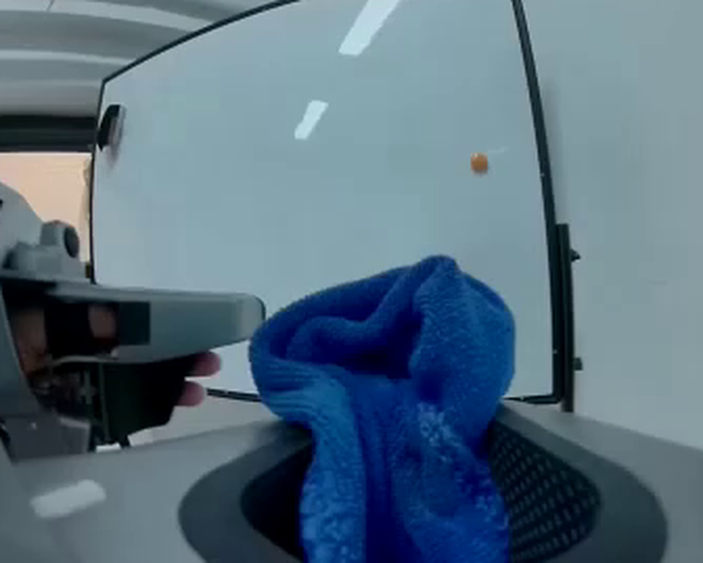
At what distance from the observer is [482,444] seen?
0.088m

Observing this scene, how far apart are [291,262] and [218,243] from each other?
7.29 inches

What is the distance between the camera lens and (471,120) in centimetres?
48.5

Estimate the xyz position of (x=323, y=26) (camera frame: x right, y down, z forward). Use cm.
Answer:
(-8.5, -53.3, 55.7)

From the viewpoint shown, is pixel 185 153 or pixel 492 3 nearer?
pixel 492 3

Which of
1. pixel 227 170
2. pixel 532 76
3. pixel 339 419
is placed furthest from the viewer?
pixel 227 170

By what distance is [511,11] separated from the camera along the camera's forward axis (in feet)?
1.409

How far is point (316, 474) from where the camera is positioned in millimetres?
83

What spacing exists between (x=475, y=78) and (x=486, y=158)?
0.157m

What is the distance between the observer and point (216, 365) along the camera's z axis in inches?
10.04

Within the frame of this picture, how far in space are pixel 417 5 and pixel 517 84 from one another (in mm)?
271

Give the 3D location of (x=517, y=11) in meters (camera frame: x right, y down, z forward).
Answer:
(0.298, -0.524, 0.425)

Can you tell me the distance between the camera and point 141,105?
0.742m

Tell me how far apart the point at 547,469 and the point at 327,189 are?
0.575m

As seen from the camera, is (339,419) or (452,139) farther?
(452,139)

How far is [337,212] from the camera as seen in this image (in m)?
0.585

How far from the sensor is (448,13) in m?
0.471
